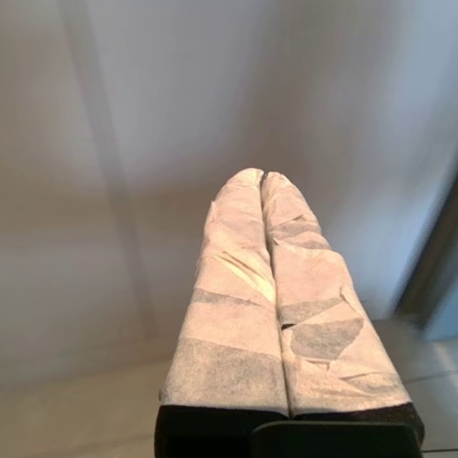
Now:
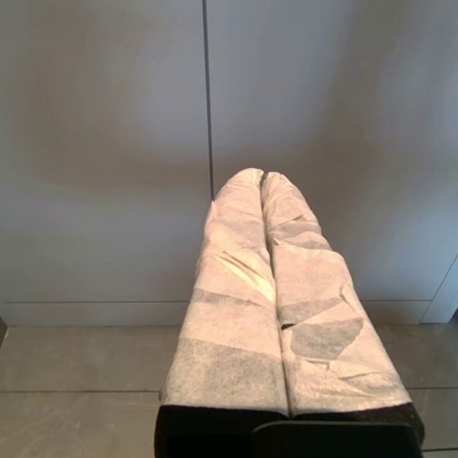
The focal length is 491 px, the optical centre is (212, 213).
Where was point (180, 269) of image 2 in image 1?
[110, 312]
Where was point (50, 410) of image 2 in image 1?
out of view
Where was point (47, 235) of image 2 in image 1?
out of view
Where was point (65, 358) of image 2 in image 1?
out of view
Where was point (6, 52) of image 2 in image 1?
out of view
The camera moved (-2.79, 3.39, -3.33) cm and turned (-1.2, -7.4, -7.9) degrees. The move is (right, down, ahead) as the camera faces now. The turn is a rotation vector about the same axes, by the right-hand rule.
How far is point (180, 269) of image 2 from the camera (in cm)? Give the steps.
Same point in image 1: (110, 312)
Lens distortion: small
Without the rotation = (110, 312) rotated by (1.2, 7.4, 7.9) degrees = (163, 289)
Disparity in y = 289 - 269 = 20 px
Pixels from centre = 289 - 213 = 76 px
Depth = (focal length * move down - pixels from centre * move ahead) / disparity = (491 * 3.39 - 76 * (-3.33)) / 20 = (1664.49 - (-253.08)) / 20 = 1917.57 / 20 = 95.9 cm
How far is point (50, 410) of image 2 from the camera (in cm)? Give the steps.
Same point in image 1: out of view, so can't triangulate
Depth ~ 99.7 cm
